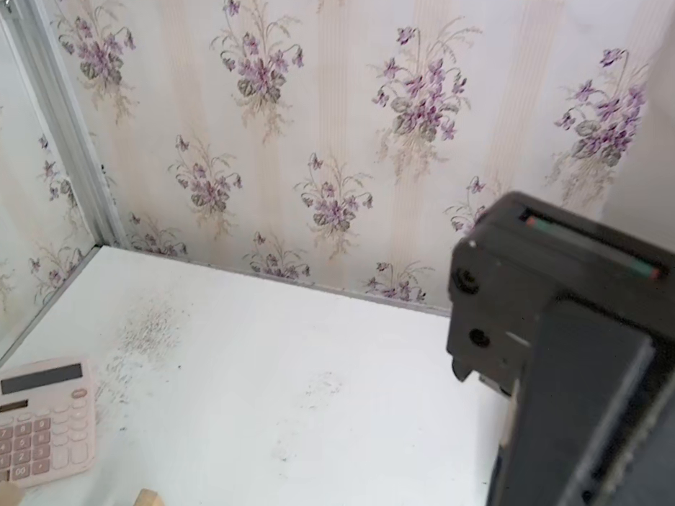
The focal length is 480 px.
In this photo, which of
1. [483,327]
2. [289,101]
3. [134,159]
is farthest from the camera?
[134,159]

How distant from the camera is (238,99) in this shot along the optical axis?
2.305 feet

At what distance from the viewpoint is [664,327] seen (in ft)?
0.30

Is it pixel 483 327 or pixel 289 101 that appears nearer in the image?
pixel 483 327

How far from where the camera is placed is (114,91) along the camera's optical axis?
0.74m

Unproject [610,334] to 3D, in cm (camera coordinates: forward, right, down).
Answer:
(9.4, 5.3, 1.5)

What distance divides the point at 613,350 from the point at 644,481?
0.90 inches

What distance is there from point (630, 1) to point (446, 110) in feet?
0.70

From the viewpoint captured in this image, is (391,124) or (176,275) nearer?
(391,124)

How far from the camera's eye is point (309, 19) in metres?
0.62

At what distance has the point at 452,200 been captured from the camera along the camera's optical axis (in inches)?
28.21

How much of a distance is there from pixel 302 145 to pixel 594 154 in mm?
389

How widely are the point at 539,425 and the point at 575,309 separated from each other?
0.079ft

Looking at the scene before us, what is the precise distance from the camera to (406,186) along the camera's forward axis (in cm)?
72.2

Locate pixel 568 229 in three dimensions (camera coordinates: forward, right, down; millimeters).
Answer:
(116, 55, -5)

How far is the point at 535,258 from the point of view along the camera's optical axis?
4.31 inches

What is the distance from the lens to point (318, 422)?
24.38 inches

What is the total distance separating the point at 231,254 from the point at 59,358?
13.13 inches

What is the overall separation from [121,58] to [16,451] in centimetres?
50.2

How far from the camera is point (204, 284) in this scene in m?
0.80

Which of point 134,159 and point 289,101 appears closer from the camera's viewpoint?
point 289,101

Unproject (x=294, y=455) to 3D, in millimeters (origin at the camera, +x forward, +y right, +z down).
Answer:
(585, -54, 240)

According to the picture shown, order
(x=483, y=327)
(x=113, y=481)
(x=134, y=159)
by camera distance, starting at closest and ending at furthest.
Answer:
(x=483, y=327) < (x=113, y=481) < (x=134, y=159)
